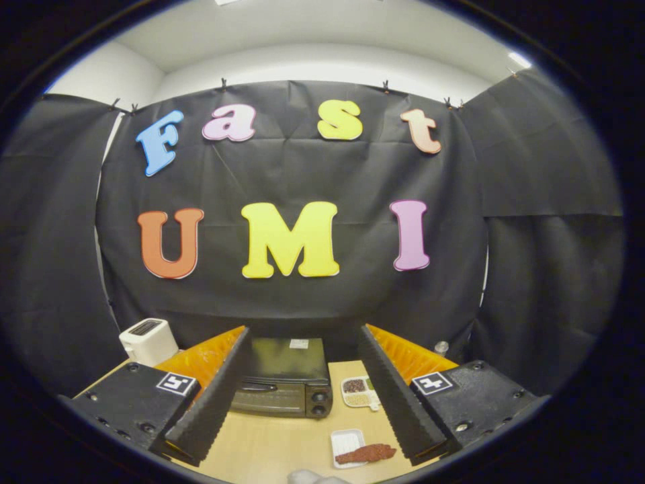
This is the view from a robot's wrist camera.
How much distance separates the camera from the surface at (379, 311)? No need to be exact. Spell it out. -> Seven hundred seventy-two millimetres
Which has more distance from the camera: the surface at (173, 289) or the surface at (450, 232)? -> The surface at (450, 232)
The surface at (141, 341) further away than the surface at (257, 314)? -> No
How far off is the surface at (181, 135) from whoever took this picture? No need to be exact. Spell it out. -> Seven hundred one millimetres
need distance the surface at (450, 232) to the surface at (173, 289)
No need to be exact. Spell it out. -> One thousand one hundred fifty-nine millimetres
